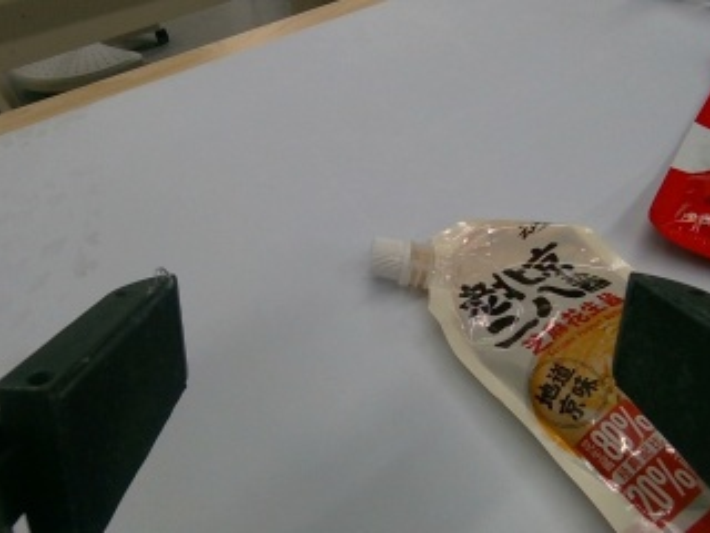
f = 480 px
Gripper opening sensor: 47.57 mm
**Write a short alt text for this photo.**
A printed pouch lies on a pale tabletop between two dark gripper fingers, with a red and white item at the right edge.

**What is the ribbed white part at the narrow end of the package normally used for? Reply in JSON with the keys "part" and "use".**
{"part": "screw cap", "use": "closing the spout so the contents stay in"}

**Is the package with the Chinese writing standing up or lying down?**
It is lying down flat on the table.

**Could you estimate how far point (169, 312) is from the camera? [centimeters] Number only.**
8.7

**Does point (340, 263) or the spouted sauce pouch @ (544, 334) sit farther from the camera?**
point (340, 263)

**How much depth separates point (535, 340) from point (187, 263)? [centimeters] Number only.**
5.9

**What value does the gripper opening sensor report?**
47.57 mm

